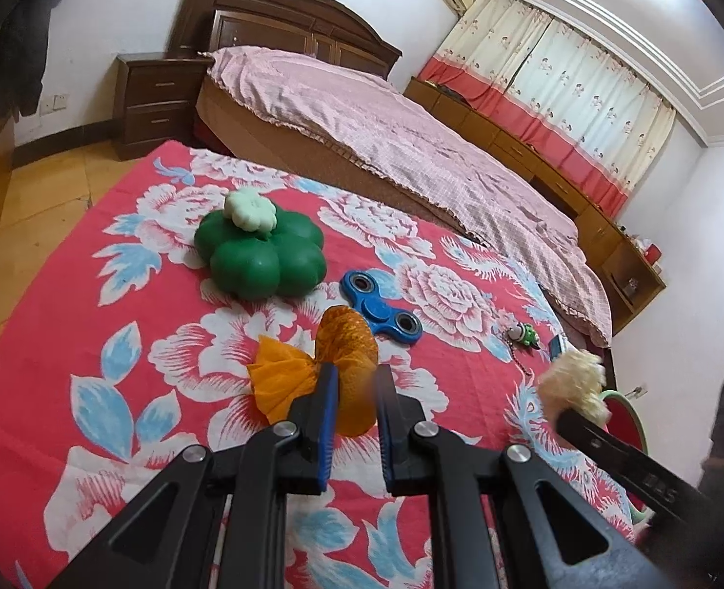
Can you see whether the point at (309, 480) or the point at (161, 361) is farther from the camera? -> As for the point at (309, 480) and the point at (161, 361), the farther away is the point at (161, 361).
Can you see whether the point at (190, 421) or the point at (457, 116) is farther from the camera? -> As for the point at (190, 421) and the point at (457, 116), the farther away is the point at (457, 116).
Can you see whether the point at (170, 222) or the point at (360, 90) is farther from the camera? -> As for the point at (170, 222) and the point at (360, 90), the farther away is the point at (360, 90).
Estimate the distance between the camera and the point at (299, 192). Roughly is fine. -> The camera sees the point at (299, 192) at a depth of 298 mm.
